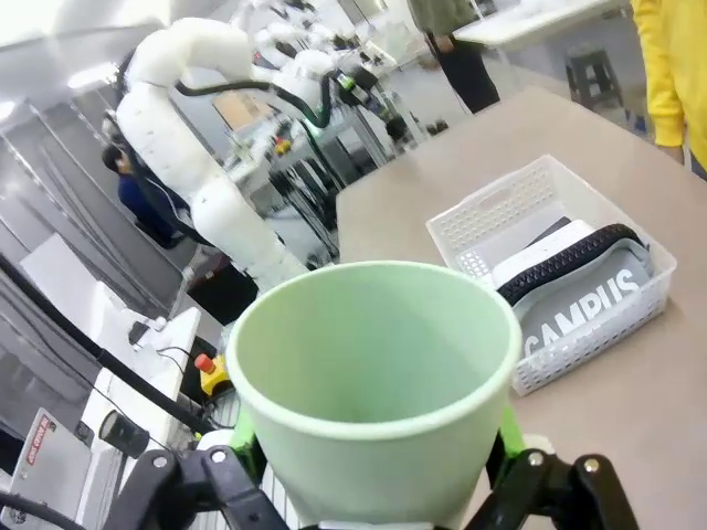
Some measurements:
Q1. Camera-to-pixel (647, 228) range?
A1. 415 millimeters from the camera.

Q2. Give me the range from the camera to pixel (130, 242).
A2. Around 3543 millimeters.

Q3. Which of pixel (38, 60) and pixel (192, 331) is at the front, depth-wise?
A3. Looks like pixel (192, 331).

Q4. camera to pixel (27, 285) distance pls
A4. It's roughly 412 millimeters from the lens.

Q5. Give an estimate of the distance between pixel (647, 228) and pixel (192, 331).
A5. I'd say 1032 millimeters.

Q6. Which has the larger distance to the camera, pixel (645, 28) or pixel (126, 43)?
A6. I think pixel (126, 43).

